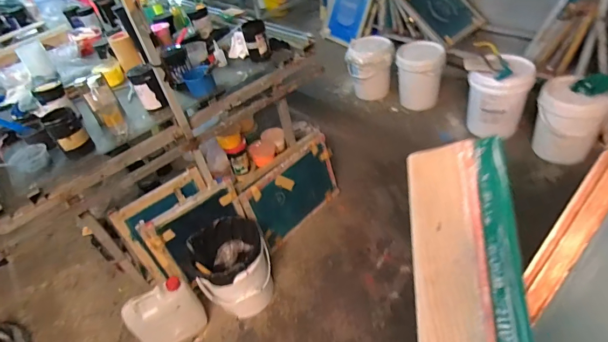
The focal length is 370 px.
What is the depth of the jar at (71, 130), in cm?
133.6
